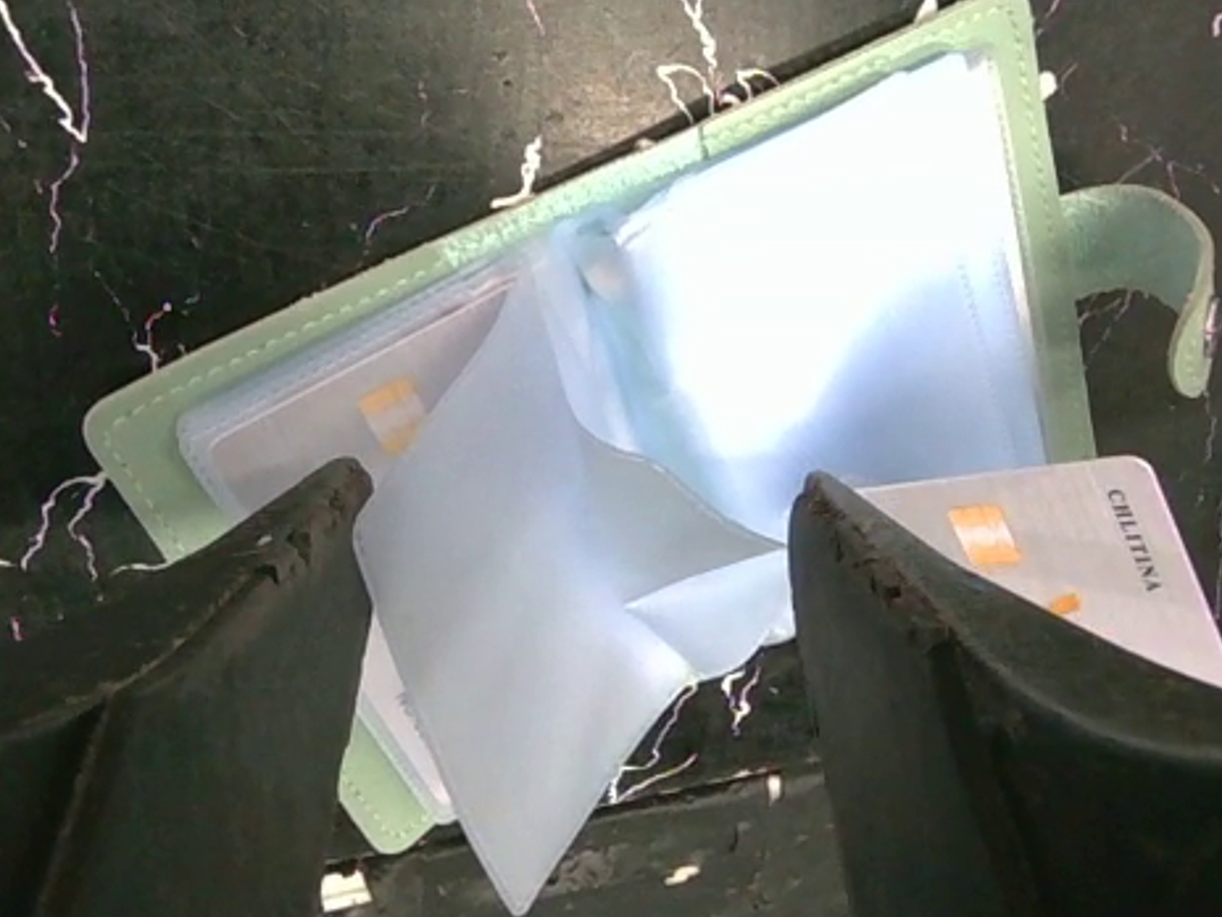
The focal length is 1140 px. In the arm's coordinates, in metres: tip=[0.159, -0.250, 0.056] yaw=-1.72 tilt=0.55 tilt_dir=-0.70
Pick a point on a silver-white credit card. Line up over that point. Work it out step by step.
Silver-white credit card: at (1062, 533)
Going straight down, the gripper lands at: (522, 392)
Error right in the image ≈ 0.069 m
Error up in the image ≈ -0.014 m
Image right, in the arm's axes = (cos(yaw), sin(yaw)) = (cos(-1.72), sin(-1.72)) = (-0.149, -0.989)
Image up, in the arm's axes = (-sin(yaw), cos(yaw)) = (0.989, -0.149)
Move = error right × image right + error up × image up = 0.069 × (-0.149, -0.989) + (-0.014) × (0.989, -0.149) = (-0.024, -0.066) m
Goal = tip + move = (0.159, -0.250) + (-0.024, -0.066) = (0.135, -0.316) m
Length of the move = √((-0.024)² + (-0.066)²) = 0.070 m
Lined up before the move (within 0.02 m)? 0.070 ≥ 0.02, so no
